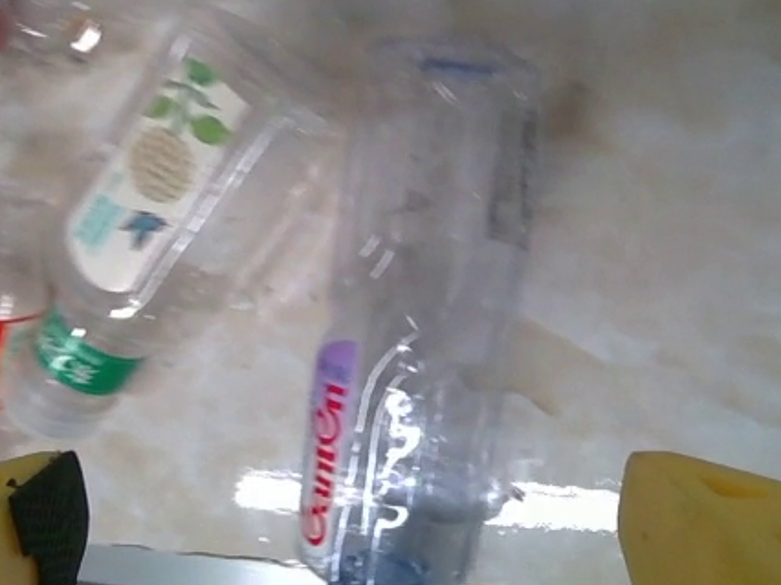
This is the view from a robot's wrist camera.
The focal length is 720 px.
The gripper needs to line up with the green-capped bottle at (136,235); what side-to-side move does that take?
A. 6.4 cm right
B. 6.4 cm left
B.
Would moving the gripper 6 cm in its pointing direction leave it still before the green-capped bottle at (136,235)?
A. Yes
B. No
A.
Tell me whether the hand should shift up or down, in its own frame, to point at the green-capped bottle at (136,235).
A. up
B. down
B.
